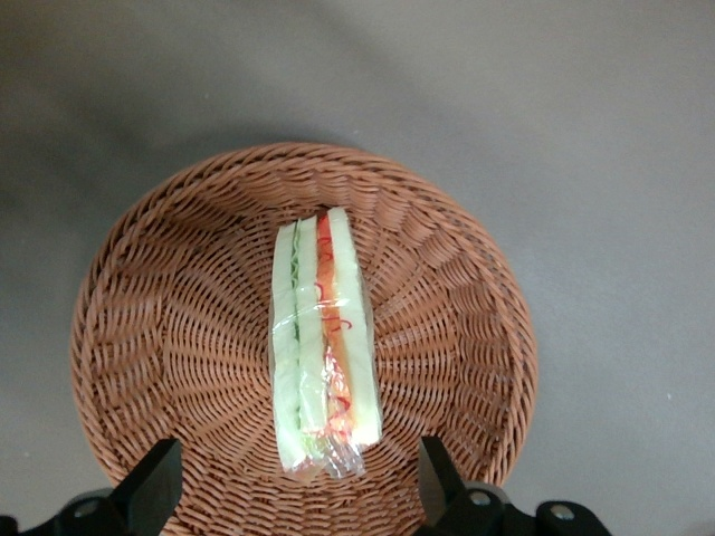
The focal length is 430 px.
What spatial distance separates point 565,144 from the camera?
0.955 feet

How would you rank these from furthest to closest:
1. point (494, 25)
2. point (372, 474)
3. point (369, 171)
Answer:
1. point (372, 474)
2. point (494, 25)
3. point (369, 171)

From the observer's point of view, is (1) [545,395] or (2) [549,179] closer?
(2) [549,179]

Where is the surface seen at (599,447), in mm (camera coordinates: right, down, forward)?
(183, 133, 330)

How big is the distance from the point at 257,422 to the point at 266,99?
0.22m

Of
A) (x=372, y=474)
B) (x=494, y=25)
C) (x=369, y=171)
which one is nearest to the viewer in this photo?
(x=369, y=171)

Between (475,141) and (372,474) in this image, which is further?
(372,474)

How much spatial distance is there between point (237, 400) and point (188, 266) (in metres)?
0.10

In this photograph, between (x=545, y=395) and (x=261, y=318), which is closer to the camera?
(x=261, y=318)

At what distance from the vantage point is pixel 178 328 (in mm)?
290

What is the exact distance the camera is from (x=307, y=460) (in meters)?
0.21

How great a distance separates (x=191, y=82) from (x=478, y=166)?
0.20m

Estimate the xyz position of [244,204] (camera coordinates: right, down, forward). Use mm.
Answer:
(-73, -43, 271)

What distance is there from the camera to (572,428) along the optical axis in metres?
0.33

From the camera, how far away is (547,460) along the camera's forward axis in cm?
33.2

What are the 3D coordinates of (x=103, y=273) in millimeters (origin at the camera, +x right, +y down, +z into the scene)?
(-149, 0, 250)

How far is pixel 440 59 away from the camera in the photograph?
11.05 inches

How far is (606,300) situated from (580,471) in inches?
5.36

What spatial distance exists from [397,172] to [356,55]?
0.10m

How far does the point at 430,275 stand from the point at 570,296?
0.347 ft

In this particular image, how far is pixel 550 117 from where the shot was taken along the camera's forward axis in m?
0.29

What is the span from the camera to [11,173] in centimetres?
29.0

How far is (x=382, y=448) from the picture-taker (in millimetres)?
316
